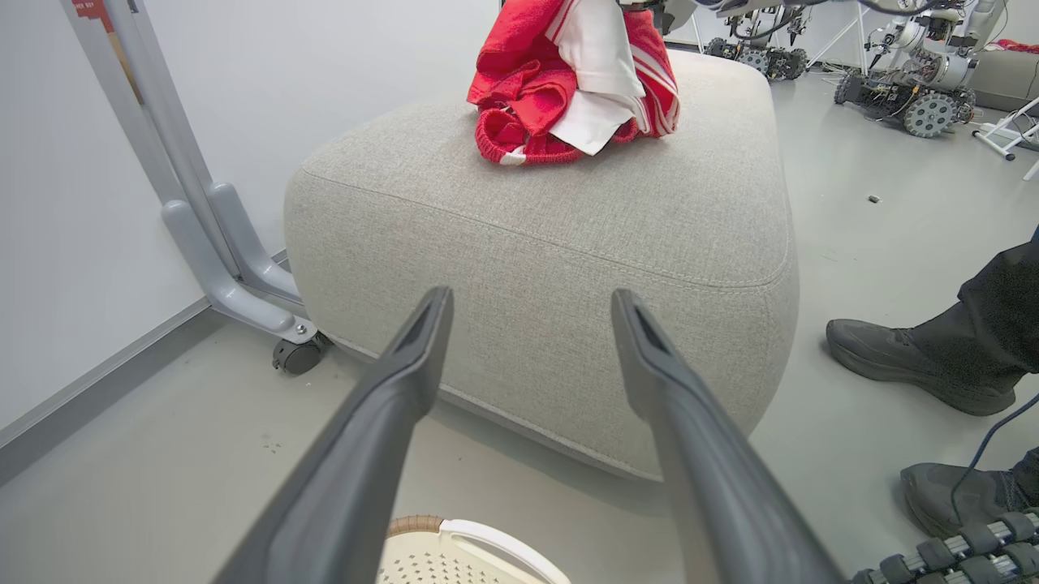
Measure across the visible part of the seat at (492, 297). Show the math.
Real size ~ 52.8 cm
Endpoints: (322, 330), (794, 241)
Size in the image = sqrt((794 - 322)**2 + (330 - 241)**2) = 480 px
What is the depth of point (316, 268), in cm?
44.6
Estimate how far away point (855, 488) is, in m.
0.505
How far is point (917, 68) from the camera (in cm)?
176.6
